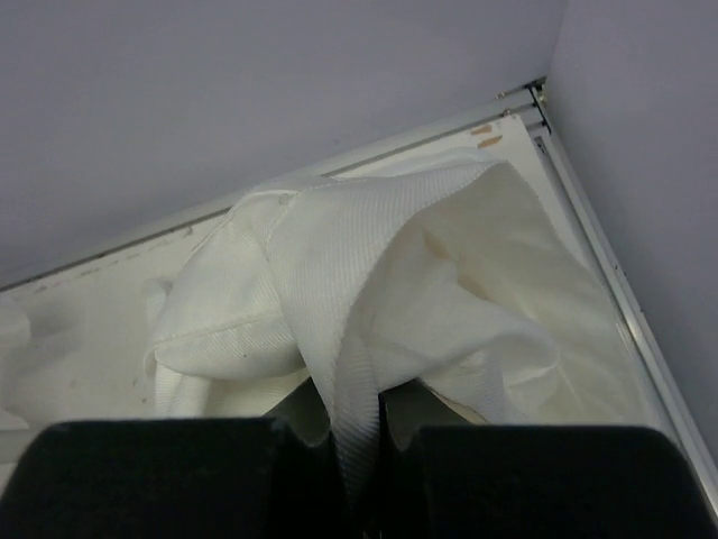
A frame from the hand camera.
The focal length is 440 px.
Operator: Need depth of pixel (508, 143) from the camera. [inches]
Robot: About 20.1 inches.
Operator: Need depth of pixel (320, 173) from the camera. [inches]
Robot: About 22.7 inches.
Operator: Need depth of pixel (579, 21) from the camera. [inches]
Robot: About 17.7 inches.
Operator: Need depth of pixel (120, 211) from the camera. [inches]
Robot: About 22.0 inches.
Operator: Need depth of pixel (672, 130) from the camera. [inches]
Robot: About 14.5 inches.
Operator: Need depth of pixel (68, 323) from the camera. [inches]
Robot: About 22.4 inches.
